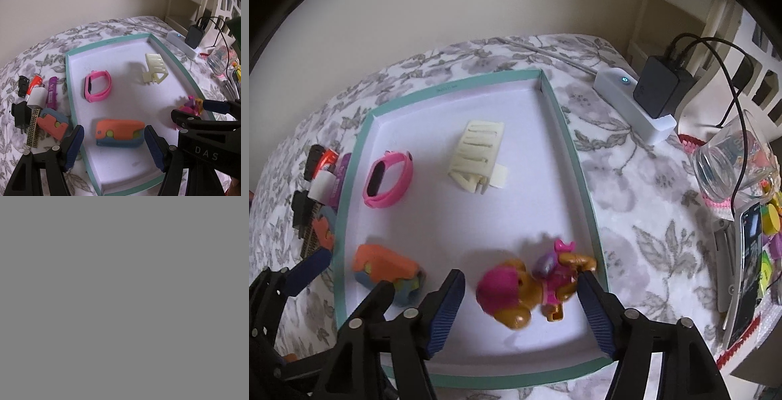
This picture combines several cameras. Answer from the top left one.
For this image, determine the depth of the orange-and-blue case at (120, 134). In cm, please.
Around 14.0cm.
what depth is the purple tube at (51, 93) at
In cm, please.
Around 18.7cm.
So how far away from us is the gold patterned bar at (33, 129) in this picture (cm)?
Around 14.5cm.
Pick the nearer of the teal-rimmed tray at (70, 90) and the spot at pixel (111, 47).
The teal-rimmed tray at (70, 90).
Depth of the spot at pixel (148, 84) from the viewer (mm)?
Around 202mm.
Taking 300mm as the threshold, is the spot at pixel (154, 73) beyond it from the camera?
No.
